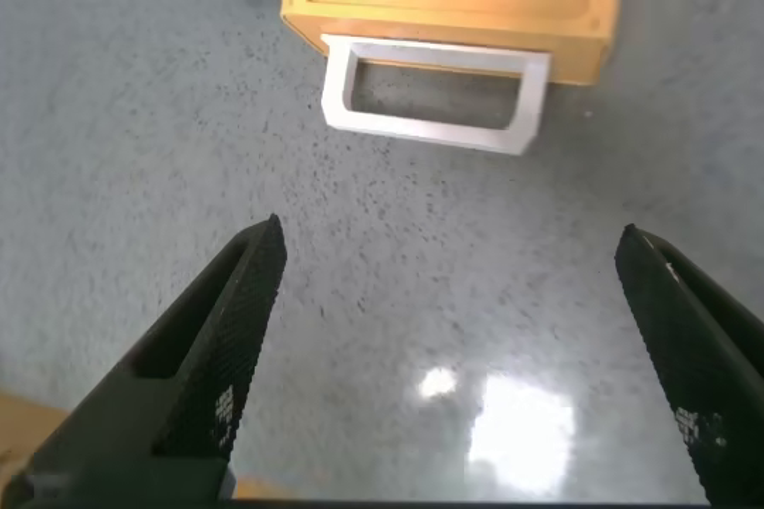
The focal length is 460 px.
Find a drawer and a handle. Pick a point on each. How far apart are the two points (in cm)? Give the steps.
Drawer: at (562, 27), depth: about 23.6 cm
Handle: at (508, 140), depth: about 27.9 cm
Offset across the image: about 5.1 cm
Depth offset = 27.9 - 23.6 = 4.3 cm
Total distance = sqrt(offset across the image^2 + depth offset^2) = sqrt(5.1^2 + 4.3^2) = 6.7 cm
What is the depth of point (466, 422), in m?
0.334
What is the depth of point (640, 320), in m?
0.113
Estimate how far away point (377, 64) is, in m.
0.341
